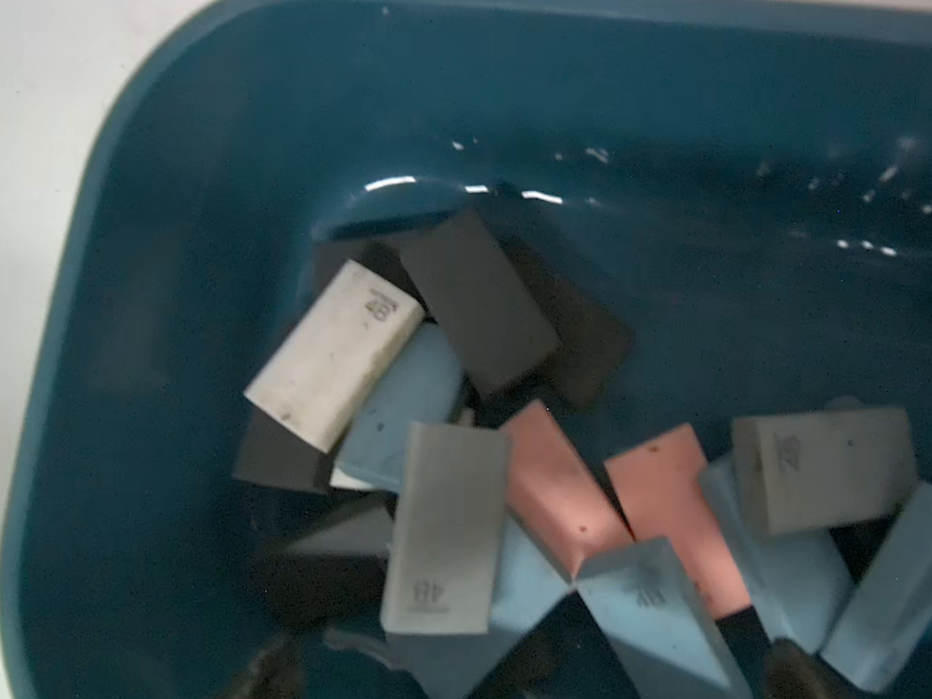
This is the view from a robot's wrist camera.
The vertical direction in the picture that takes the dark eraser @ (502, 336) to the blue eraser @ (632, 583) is down.
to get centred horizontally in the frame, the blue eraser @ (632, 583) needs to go left.
